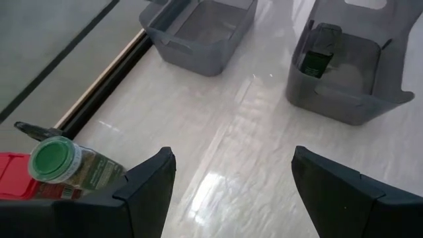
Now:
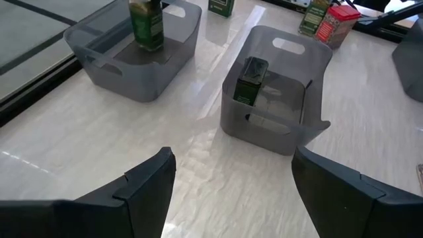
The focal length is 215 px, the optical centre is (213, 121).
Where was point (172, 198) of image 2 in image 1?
[244, 164]
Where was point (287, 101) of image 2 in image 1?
[358, 66]
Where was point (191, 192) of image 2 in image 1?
[260, 159]
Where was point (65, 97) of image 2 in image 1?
[142, 75]
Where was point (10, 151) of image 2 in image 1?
[112, 124]
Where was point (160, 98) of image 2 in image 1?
[225, 70]
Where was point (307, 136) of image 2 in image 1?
[381, 108]
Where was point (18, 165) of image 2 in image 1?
[121, 135]
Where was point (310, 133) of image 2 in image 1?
[387, 105]
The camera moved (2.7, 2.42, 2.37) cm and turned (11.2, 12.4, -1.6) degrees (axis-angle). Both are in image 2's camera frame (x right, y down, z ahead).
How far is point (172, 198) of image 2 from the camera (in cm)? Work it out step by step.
In image 1: (244, 164)
Lens distortion: small
Without the rotation = (244, 164) rotated by (-11.2, -12.4, 1.6) degrees = (196, 210)
Parallax in x = 196 - 172 = 24 px
Pixels from centre = 196 - 213 = -17 px
Depth = (focal length * move right - pixels from centre * move ahead) / parallax = (215 * 2.7 - (-17) * 2.37) / 24 = (580.5 - (-40.29)) / 24 = 620.79 / 24 = 25.9 cm
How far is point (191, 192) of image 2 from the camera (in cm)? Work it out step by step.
In image 1: (260, 159)
Lens distortion: small
Without the rotation = (260, 159) rotated by (-11.2, -12.4, 1.6) degrees = (212, 204)
Parallax in x = 212 - 191 = 21 px
Pixels from centre = 212 - 213 = -1 px
Depth = (focal length * move right - pixels from centre * move ahead) / parallax = (215 * 2.7 - (-1) * 2.37) / 21 = (580.5 - (-2.37)) / 21 = 582.87 / 21 = 27.8 cm
